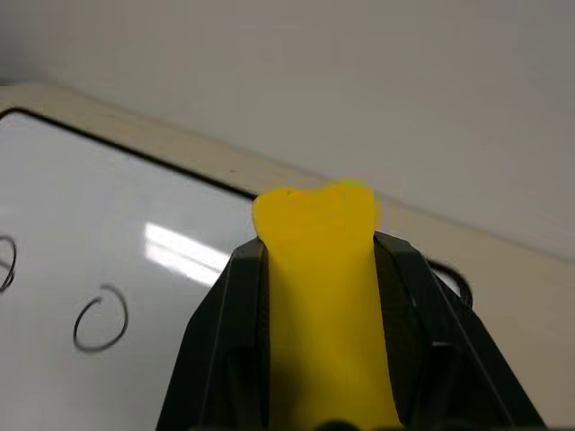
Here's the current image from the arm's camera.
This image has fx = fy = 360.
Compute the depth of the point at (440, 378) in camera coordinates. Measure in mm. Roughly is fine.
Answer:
The distance between the camera and the point at (440, 378) comes out to 64 millimetres.
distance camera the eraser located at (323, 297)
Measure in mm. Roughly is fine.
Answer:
The depth of the eraser located at (323, 297) is 88 millimetres.
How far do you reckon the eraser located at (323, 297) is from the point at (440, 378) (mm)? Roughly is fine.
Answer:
Measured point to point, the eraser located at (323, 297) and the point at (440, 378) are 32 millimetres apart.
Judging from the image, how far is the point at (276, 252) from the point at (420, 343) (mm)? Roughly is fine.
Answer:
As the crow flies, the point at (276, 252) to the point at (420, 343) is 42 millimetres.
